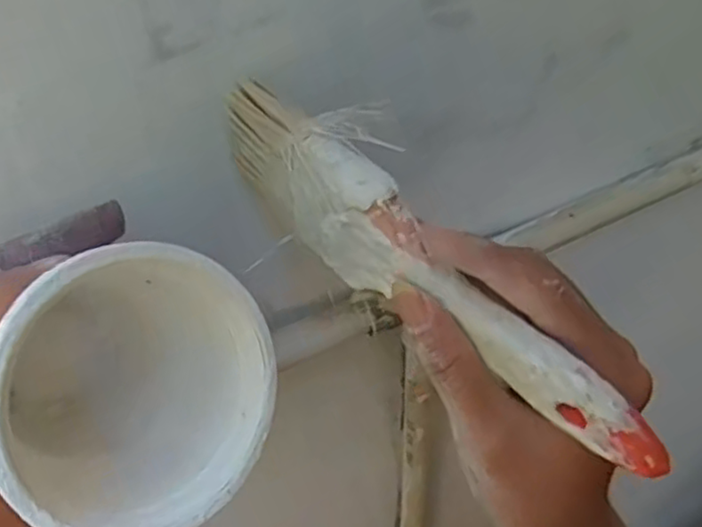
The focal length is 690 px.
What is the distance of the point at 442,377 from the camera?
0.250m

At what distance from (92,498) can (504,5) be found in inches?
11.61

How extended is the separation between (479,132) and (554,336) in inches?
6.61

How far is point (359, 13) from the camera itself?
30.6cm

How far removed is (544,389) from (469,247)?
54mm

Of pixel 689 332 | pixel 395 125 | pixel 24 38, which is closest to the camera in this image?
pixel 24 38

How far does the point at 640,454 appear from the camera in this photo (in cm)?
22.3

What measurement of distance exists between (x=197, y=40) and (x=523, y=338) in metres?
0.175

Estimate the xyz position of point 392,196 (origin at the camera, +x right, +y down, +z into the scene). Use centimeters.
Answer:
(1.5, -2.4, 25.1)

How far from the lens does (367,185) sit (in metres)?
0.251

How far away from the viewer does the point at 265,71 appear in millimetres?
300

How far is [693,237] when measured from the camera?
1065mm

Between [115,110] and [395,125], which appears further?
[395,125]

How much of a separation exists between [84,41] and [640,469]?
24.9 cm

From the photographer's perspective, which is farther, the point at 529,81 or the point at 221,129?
the point at 529,81

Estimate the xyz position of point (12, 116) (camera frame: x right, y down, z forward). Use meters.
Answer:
(-0.132, -0.058, 0.260)

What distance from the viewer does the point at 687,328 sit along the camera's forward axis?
116.8cm

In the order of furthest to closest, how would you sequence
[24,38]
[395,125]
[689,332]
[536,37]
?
[689,332], [536,37], [395,125], [24,38]

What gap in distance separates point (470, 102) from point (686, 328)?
958 mm

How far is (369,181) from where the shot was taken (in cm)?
25.2

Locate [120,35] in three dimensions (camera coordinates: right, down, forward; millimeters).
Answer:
(-91, -90, 264)

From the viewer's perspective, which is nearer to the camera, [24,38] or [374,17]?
[24,38]

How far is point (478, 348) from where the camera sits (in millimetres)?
251
